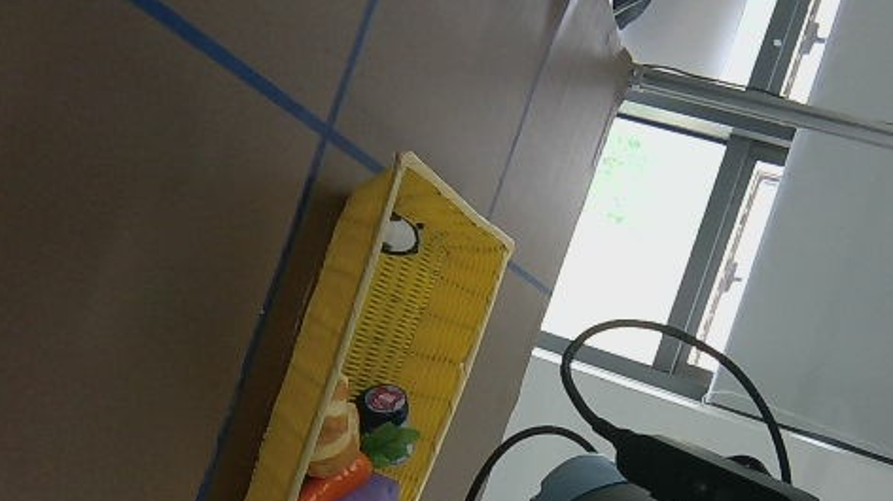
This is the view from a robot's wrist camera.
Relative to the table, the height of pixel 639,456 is 34 centimeters.
